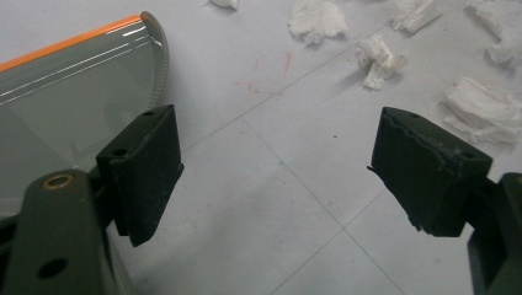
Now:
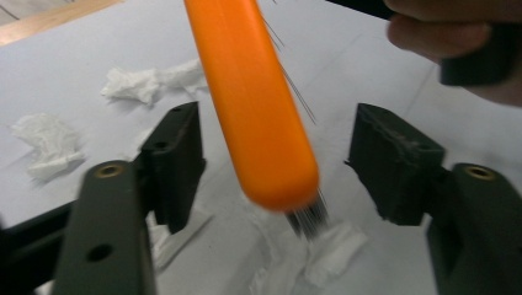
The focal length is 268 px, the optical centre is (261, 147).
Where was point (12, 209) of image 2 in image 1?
out of view
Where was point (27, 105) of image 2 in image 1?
out of view
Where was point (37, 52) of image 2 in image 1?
out of view
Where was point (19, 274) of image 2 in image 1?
on the gripper
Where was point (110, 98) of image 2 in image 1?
out of view
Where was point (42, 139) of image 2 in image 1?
out of view
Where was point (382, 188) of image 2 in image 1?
on the gripper
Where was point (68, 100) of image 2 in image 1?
out of view
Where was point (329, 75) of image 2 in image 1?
out of view
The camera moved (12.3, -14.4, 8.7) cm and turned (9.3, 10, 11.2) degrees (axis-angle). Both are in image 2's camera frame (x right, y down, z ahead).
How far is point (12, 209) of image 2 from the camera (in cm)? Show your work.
Same point in image 1: out of view, so can't triangulate
Depth ≈ 17.7 cm
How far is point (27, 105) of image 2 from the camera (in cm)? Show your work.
Same point in image 1: out of view, so can't triangulate
Depth ≈ 23.8 cm
